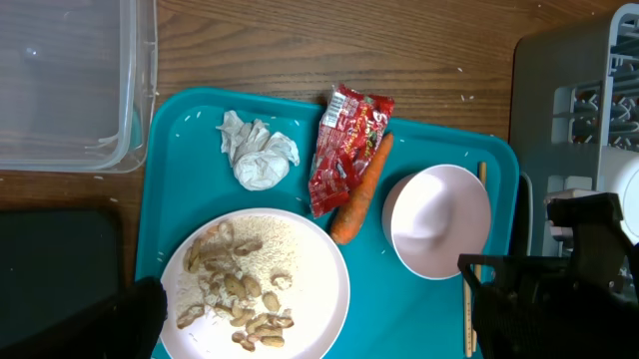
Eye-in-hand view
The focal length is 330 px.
**To move the white bowl at x=435, y=213 farther from the frame's centre, would a right or left pan of the camera help?
Options: right | left**
left

**I want to add a text label beside the white tissue on its side away from the gripper. Should it go to the left or right of the white tissue?
Options: left | right**
left

**Ignoring the half of the frame that the white bowl at x=435, y=213 is missing from, which half remains to look at, right or left?
Options: left | right**
right

